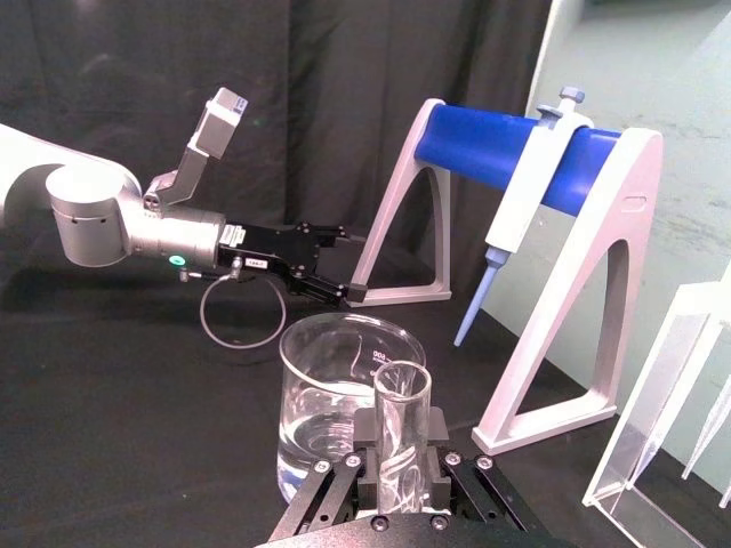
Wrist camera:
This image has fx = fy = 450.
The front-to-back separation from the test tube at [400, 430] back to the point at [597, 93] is 67.7 cm.
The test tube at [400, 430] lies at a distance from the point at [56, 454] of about 32.9 cm.
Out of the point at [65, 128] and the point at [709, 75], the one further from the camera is the point at [65, 128].
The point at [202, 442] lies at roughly 36.5 cm from the camera.
